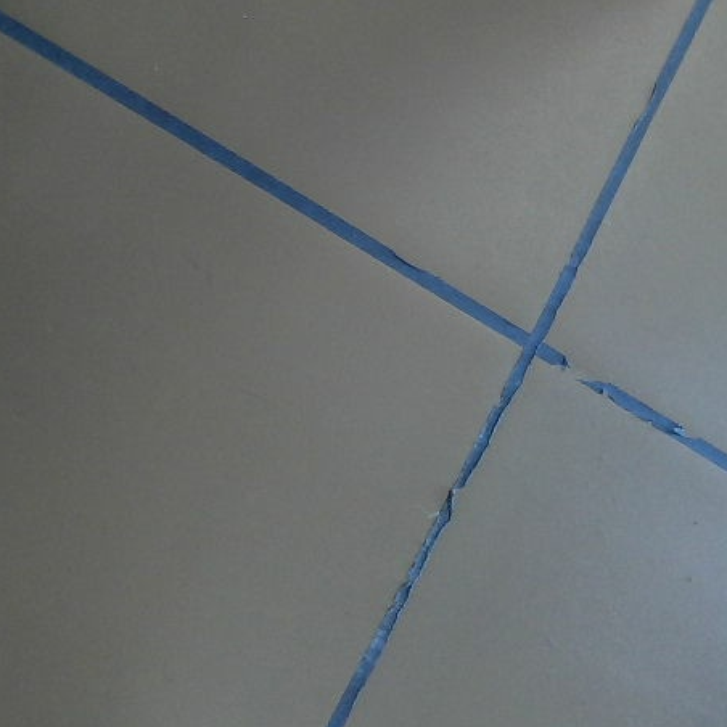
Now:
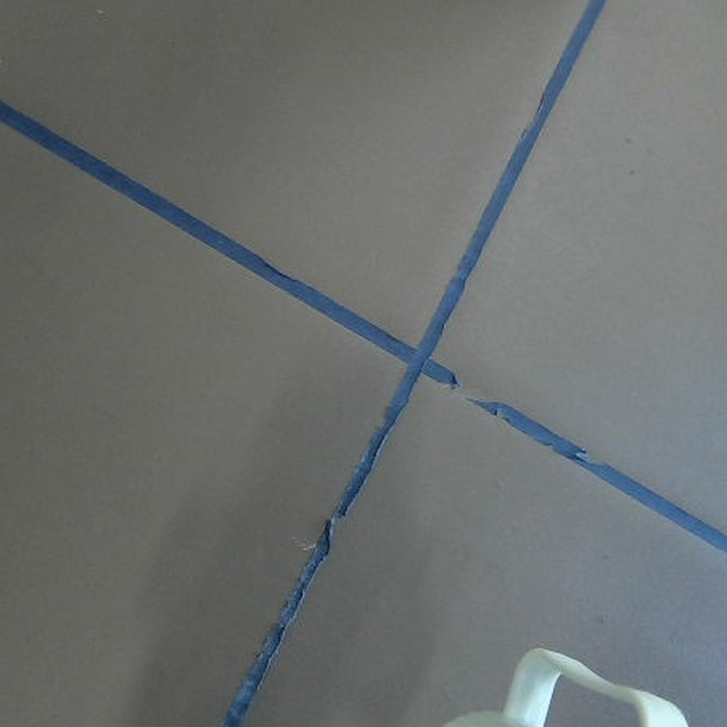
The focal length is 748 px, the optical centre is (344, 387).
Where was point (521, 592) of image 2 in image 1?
[620, 555]
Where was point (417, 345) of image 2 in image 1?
[531, 329]
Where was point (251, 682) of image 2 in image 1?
[383, 632]
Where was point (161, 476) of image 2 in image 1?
[305, 452]
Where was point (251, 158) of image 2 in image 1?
[383, 155]
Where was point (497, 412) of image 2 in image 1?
[603, 391]
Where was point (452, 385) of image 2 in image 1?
[563, 366]
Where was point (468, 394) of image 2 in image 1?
[577, 375]
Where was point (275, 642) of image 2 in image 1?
[404, 598]
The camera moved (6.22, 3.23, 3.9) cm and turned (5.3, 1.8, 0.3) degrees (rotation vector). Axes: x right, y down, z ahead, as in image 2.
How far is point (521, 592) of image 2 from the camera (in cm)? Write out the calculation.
Match in image 1: (620, 555)
Lens distortion: small
Corrected for the turn = (620, 555) rotated by (-5.3, -1.8, -0.3) degrees = (601, 626)
Parallax in x = 601 - 521 = 80 px
Pixels from centre = 601 - 344 = 257 px
Depth = (focal length * move right - pixels from centre * move ahead) / parallax = (748 * 6.22 - 257 * 3.9) / 80 = (4652.56 - 1002.3) / 80 = 3650.26 / 80 = 45.6 cm
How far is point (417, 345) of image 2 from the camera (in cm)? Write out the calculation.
Match in image 1: (531, 329)
Lens distortion: small
Corrected for the turn = (531, 329) rotated by (-5.3, -1.8, -0.3) degrees = (506, 398)
Parallax in x = 506 - 417 = 89 px
Pixels from centre = 506 - 344 = 162 px
Depth = (focal length * move right - pixels from centre * move ahead) / parallax = (748 * 6.22 - 162 * 3.9) / 89 = (4652.56 - 631.8) / 89 = 4020.76 / 89 = 45.2 cm
